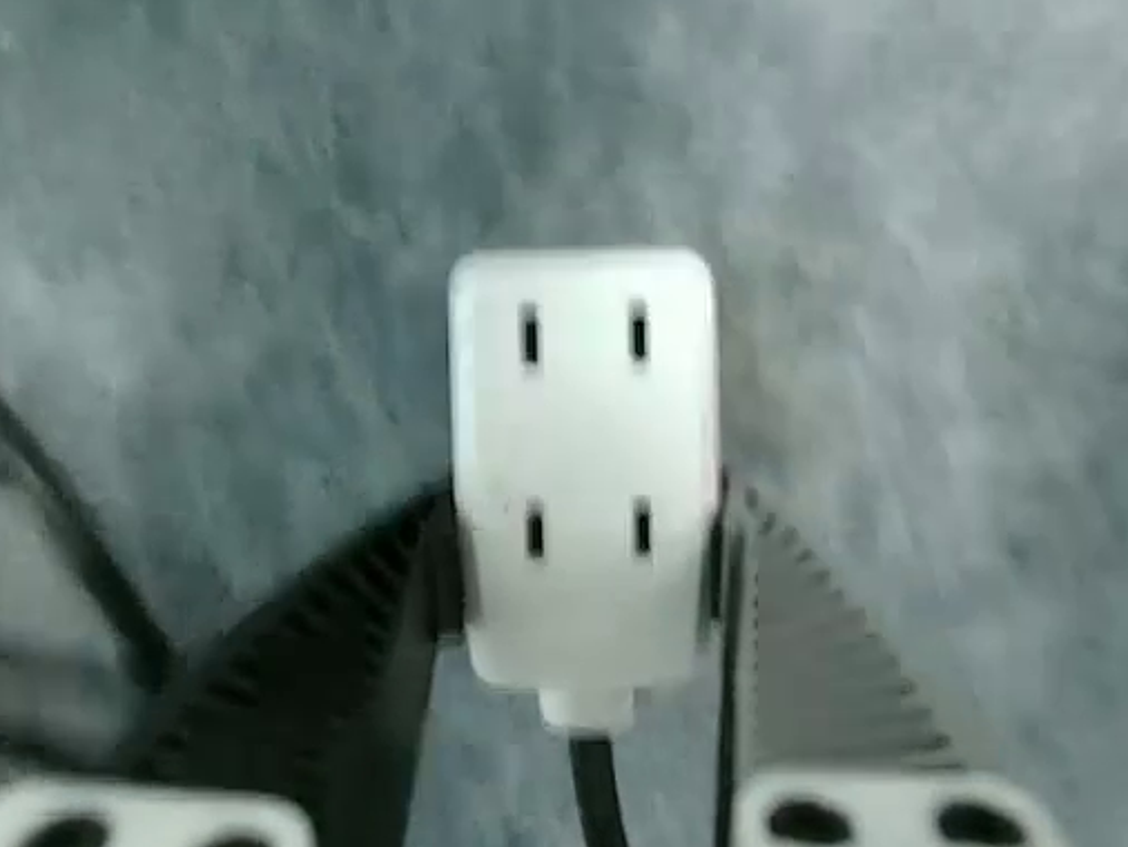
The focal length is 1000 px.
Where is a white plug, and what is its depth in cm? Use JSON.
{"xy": [580, 351], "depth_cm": 11.7}
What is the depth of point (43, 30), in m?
0.13
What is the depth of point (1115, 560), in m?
0.13
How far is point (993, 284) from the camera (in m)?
0.12
